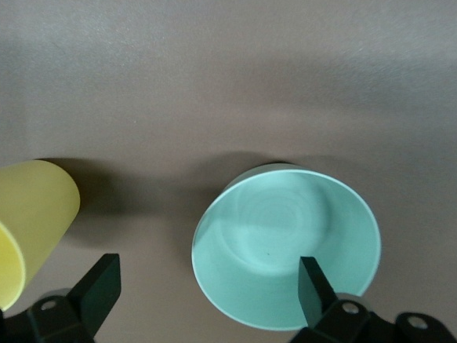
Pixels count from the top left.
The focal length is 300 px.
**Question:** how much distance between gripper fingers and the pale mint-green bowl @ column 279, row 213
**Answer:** 86 millimetres.

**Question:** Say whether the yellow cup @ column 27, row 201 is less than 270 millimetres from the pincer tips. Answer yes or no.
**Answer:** Yes.

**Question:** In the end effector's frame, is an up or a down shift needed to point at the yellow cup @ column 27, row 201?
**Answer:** Up.

